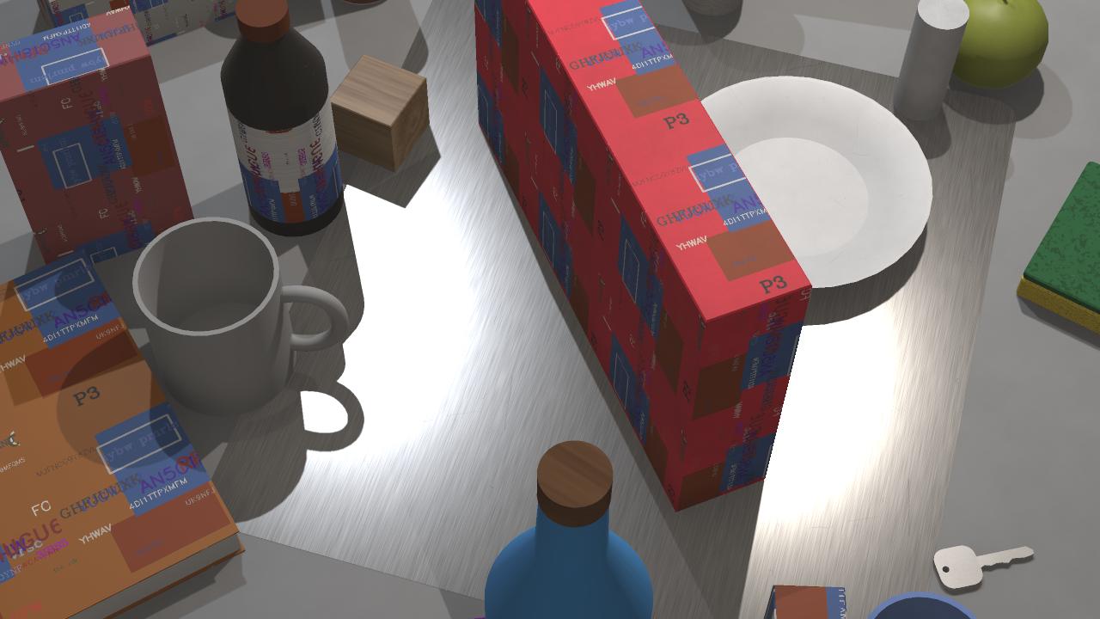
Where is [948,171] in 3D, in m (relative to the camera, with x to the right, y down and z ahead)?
(0.267, -0.093, 1.144)

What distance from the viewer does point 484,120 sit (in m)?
1.14

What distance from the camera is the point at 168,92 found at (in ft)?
3.86

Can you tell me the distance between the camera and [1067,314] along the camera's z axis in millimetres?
1073

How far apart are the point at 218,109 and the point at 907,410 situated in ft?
1.65

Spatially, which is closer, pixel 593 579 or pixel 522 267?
pixel 593 579

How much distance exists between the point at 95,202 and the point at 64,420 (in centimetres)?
14.0

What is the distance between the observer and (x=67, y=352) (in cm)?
102.6

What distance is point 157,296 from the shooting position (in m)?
1.02

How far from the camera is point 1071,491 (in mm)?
1009

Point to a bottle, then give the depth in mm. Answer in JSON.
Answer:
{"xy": [282, 122], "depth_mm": 1014}

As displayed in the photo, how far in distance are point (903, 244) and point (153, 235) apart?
48.0cm

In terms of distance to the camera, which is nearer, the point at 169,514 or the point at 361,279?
the point at 169,514

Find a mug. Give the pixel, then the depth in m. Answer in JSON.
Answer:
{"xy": [218, 294], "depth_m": 1.063}

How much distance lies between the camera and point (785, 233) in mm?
1108

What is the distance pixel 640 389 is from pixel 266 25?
11.75 inches

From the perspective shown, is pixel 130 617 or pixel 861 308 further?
pixel 861 308

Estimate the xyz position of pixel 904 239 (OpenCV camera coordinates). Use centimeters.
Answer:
(22.6, -4.5, 108.6)

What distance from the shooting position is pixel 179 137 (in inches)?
45.38
